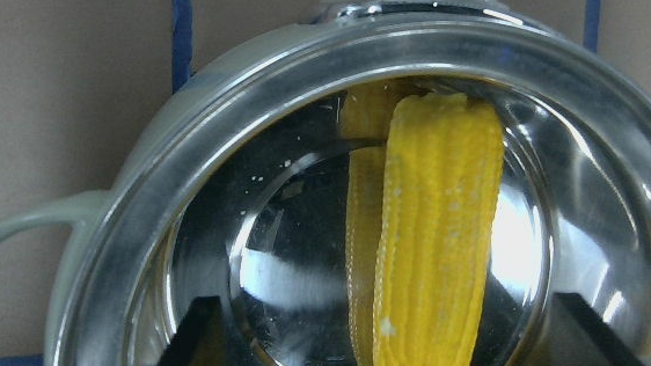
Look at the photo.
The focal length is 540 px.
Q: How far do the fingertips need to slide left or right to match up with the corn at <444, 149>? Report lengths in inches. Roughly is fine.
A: The left/right displacement of the corn at <444, 149> relative to the tool tip is 1 inch to the right.
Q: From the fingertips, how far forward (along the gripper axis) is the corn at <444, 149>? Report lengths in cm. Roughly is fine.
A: Looking down the gripper's axis, the fingertips are behind the corn at <444, 149> by 5 centimetres.
